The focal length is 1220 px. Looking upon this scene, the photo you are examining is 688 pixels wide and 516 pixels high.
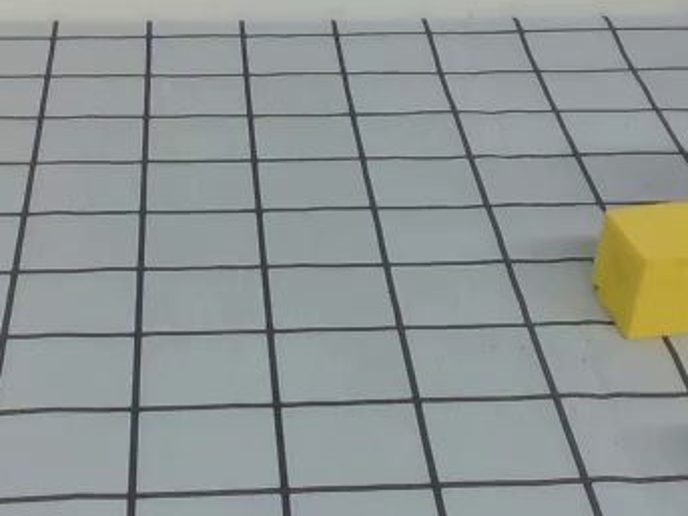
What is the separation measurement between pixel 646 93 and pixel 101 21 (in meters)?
0.308

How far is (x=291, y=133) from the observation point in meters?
0.617

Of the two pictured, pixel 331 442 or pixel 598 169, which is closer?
pixel 331 442

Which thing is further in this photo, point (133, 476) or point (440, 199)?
point (440, 199)

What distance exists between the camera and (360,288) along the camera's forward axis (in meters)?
0.510

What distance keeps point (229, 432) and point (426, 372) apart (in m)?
0.082

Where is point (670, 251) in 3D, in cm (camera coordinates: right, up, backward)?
(12.4, 0.2, -47.2)

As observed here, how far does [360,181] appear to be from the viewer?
58.2 centimetres

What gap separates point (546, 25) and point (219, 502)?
43.5cm

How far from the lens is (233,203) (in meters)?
0.559

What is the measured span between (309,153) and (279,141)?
0.018 meters

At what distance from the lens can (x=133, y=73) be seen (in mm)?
663

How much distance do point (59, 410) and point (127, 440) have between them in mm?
30

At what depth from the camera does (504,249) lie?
0.540 m

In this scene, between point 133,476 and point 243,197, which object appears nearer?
point 133,476

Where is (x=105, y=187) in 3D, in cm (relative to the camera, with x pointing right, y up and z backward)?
(-11.0, 3.3, -56.5)

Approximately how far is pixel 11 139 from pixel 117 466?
0.239m

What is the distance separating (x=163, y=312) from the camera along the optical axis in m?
0.488

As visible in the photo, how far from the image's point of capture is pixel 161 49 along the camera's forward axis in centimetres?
68.8

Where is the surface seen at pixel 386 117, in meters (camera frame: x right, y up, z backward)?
(0.021, 0.072, -0.637)

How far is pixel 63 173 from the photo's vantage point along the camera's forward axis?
1.879 feet
